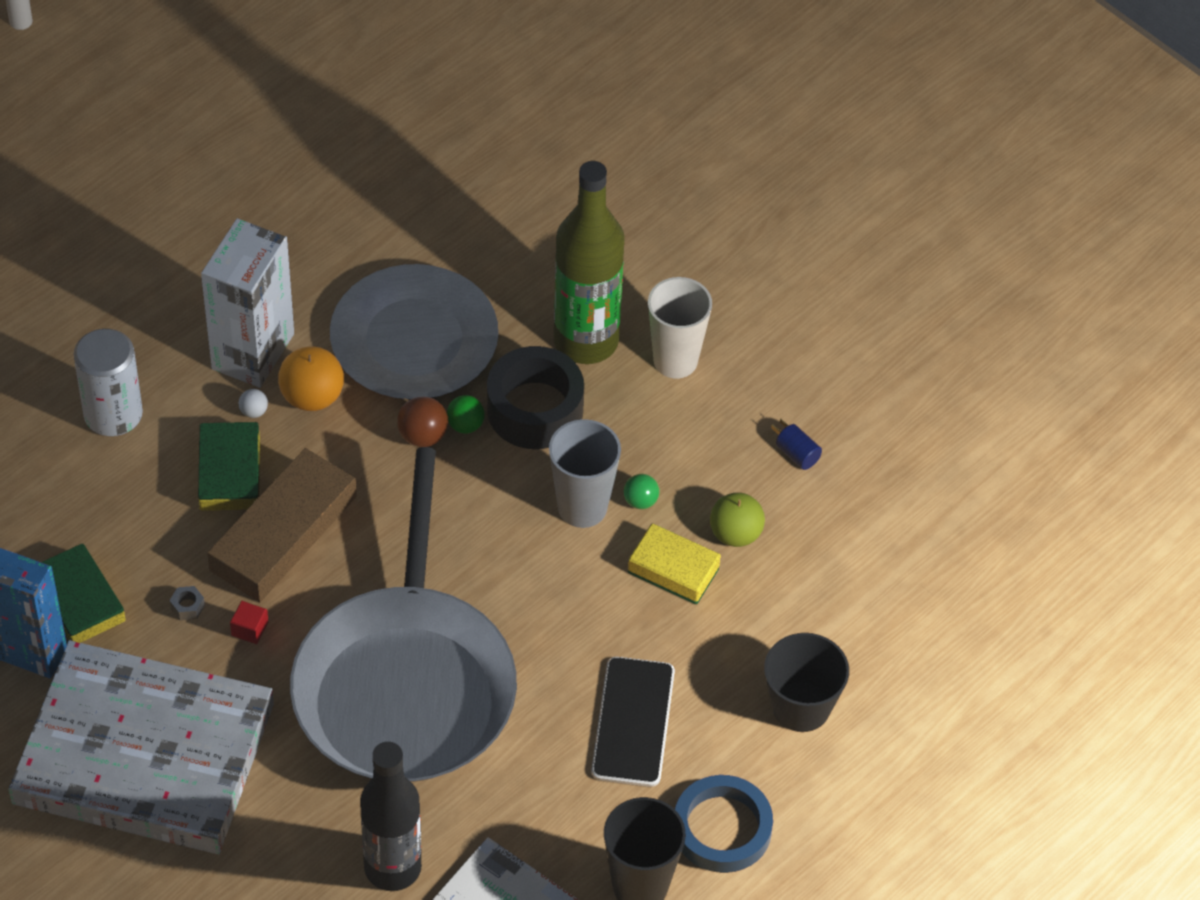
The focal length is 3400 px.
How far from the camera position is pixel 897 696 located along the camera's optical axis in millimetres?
3655

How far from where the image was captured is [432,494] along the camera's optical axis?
12.427 ft

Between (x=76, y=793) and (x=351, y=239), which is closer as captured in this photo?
(x=76, y=793)

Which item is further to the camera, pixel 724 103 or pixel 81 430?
pixel 724 103

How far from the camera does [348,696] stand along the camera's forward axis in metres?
3.631

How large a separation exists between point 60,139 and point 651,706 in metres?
1.048

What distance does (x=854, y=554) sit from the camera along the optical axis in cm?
375.8

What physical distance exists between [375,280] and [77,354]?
1.267 feet

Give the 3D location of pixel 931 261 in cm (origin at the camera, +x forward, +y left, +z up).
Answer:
(399.6, -39.0, 22.2)

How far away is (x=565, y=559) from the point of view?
12.281 ft

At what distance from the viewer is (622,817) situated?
11.343ft

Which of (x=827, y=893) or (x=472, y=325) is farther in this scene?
(x=472, y=325)

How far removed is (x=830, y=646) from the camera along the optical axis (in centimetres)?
360.2

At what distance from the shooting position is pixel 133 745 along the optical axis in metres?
3.555

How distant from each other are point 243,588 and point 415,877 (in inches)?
15.79

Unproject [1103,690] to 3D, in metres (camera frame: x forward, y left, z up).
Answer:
(3.666, -0.544, -0.260)

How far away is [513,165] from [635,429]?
40.9cm
